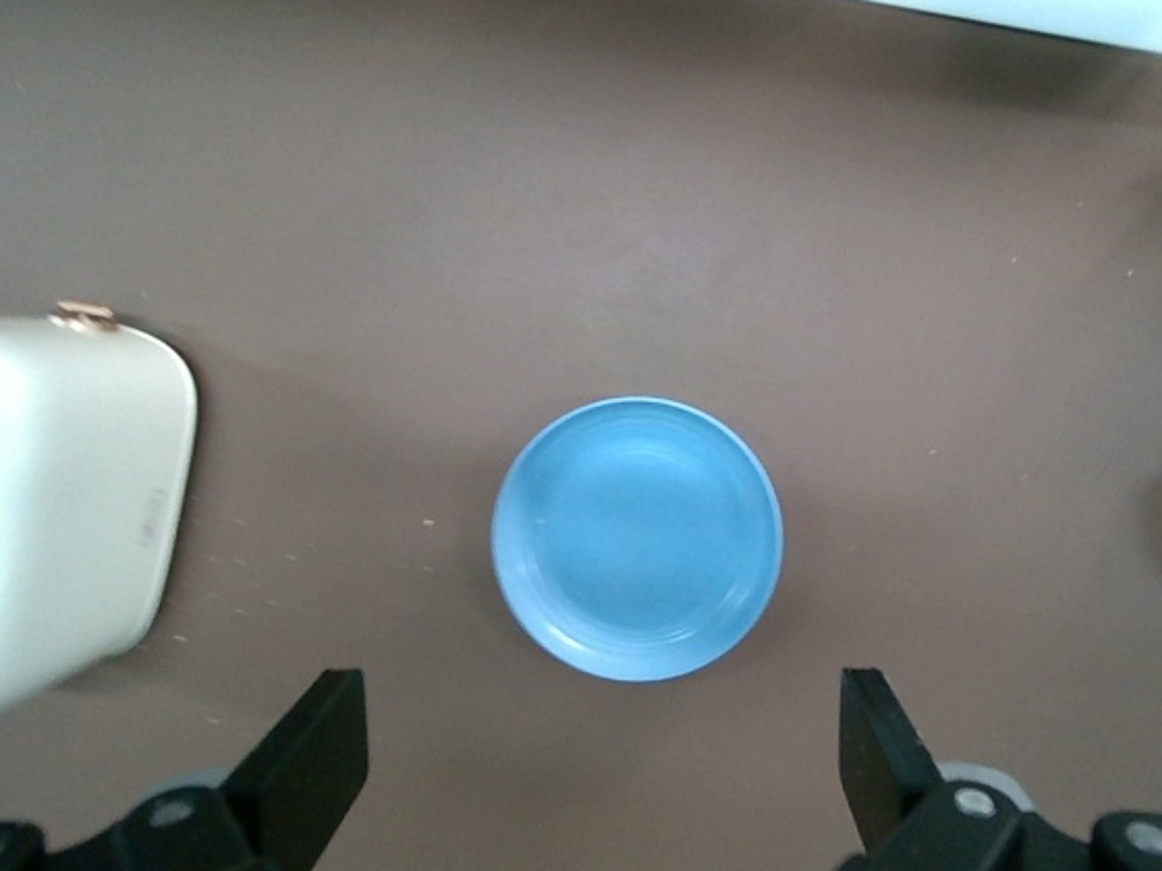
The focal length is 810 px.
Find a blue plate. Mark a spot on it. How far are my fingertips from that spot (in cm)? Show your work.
Where the fingertips would meet: pixel (606, 685), depth ≈ 16.4 cm
Blue plate: pixel (638, 527), depth ≈ 57.2 cm
Ahead = object depth − fingertip depth = 57.2 − 16.4 = 40.8 cm
Right of the fingertips ≈ -0.3 cm
Down from the fingertips ≈ 4.2 cm
Total distance = √(ahead² + right² + down²) = √(40.8² + (-0.3)² + 4.2²) = 41.0 cm
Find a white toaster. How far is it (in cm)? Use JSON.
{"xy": [90, 399], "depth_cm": 45.7}
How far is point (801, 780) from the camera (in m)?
0.586
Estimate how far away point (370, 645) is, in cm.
58.0
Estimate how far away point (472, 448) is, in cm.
57.5
